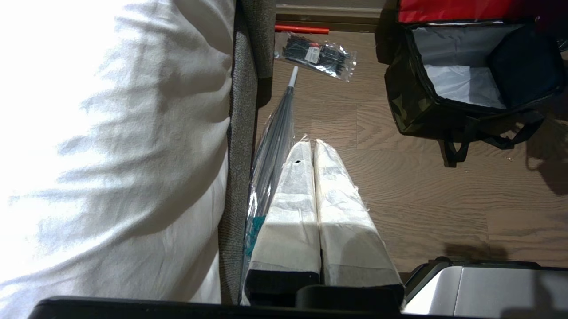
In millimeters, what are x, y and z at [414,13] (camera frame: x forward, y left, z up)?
(667, -310, 357)

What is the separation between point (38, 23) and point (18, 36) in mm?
14

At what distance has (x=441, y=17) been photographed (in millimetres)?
665

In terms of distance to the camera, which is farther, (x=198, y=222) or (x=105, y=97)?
(x=198, y=222)

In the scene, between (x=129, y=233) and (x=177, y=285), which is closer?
(x=129, y=233)

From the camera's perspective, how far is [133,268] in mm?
196

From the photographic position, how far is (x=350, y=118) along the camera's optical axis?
2.558ft

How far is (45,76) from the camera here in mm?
166

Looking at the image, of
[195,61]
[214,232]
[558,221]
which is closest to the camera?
[195,61]

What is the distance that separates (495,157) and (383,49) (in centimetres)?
42.0

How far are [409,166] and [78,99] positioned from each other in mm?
724

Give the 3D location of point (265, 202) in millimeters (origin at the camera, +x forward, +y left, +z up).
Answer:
(655, 39, -82)

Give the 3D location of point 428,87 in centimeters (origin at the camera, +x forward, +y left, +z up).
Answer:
(61.8, -31.7, 17.0)

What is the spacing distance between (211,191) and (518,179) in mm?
786

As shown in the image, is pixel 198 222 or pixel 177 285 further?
pixel 198 222

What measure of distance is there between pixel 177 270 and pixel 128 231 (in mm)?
70

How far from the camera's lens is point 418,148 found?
2.467ft

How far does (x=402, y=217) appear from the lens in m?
0.702

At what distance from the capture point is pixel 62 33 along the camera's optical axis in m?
0.175

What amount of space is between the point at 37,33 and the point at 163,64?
2.99 inches

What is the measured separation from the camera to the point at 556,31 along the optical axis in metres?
0.630

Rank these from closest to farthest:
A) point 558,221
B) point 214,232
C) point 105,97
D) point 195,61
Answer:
point 105,97 → point 195,61 → point 214,232 → point 558,221

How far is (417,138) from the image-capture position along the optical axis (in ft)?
2.493
